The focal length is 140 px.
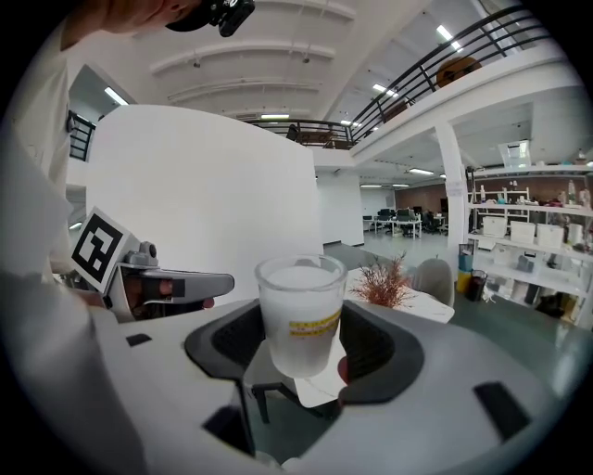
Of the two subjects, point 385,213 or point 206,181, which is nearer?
point 206,181

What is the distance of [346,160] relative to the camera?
133.78 inches

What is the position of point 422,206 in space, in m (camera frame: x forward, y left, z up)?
(4.513, -5.013, 1.147)

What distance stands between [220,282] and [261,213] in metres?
1.459

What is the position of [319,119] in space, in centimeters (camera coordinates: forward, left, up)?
(504.5, -87.3, 503.4)

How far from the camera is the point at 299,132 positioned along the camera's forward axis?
3.215 metres

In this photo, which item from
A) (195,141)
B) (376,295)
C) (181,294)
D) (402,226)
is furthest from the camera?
(402,226)

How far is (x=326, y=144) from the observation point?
3.610 metres

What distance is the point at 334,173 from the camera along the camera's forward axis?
4.608m

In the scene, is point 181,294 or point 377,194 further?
point 377,194

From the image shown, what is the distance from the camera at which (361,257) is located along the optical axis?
326.8cm

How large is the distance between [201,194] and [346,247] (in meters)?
4.029

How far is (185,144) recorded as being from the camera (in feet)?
4.080

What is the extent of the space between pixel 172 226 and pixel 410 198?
7408mm

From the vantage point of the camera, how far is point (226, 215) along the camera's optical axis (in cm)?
144.5

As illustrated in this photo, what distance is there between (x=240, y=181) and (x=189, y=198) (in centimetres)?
62.9

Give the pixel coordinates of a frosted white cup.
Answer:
[300, 311]

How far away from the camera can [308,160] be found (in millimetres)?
1659
